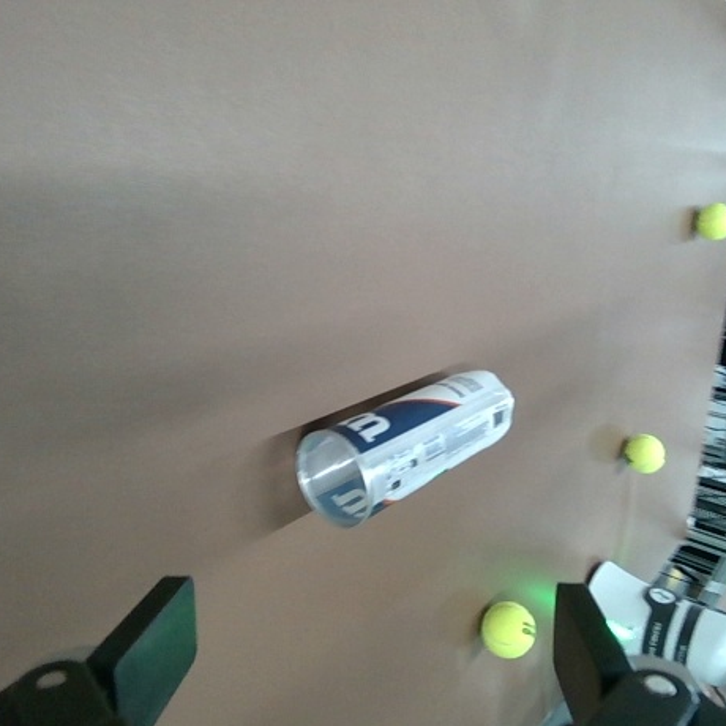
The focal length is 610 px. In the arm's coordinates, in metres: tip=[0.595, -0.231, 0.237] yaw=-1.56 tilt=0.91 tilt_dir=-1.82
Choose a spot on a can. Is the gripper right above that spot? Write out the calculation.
Can: at (357, 466)
Going straight down, the gripper lands at: (22, 426)
Error right in the image ≈ 0.181 m
Error up in the image ≈ -0.071 m
Image right, in the arm's axes = (cos(yaw), sin(yaw)) = (cos(-1.56), sin(-1.56)) = (0.011, -1.000)
Image up, in the arm's axes = (-sin(yaw), cos(yaw)) = (1.000, 0.011)
Move = error right × image right + error up × image up = 0.181 × (0.011, -1.000) + (-0.071) × (1.000, 0.011) = (-0.069, -0.182) m
Target = tip + move = (0.595, -0.231) + (-0.069, -0.182) = (0.526, -0.413) m
Length of the move = √((-0.069)² + (-0.182)²) = 0.195 m
Lined up (within 0.02 m)? 0.195 ≥ 0.02, so no
